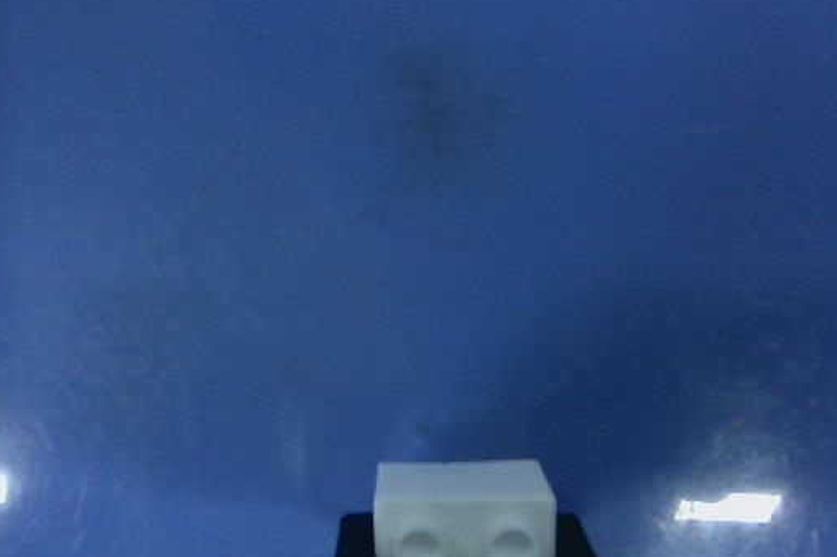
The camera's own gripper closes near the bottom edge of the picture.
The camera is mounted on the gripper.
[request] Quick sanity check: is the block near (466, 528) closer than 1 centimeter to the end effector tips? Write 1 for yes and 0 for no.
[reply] 0
